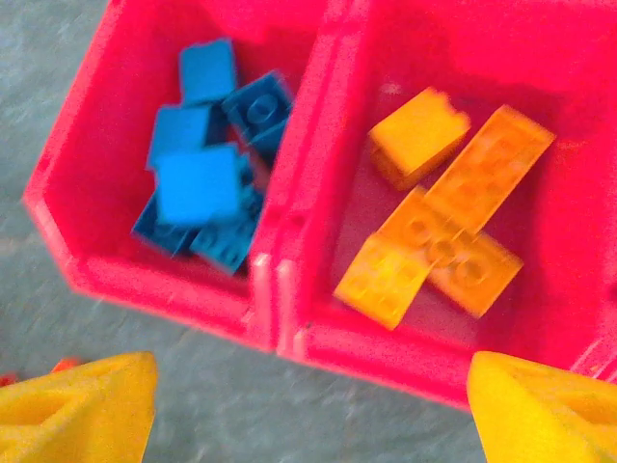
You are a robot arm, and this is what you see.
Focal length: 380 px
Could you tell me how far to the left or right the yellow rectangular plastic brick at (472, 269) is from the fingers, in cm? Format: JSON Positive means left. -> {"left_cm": -7.7}
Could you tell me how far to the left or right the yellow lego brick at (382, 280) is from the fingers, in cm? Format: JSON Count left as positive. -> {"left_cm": -3.1}
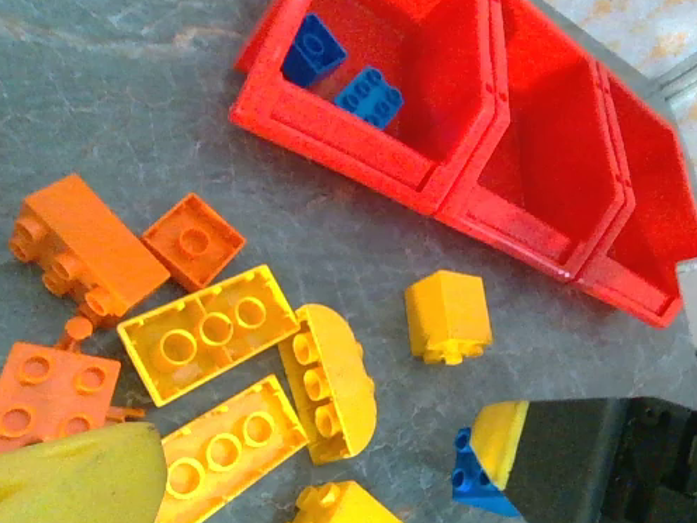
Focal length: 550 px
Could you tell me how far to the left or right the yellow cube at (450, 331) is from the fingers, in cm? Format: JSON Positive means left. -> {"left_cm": -1.0}
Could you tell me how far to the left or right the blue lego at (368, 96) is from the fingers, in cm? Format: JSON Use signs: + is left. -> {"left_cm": 3.7}
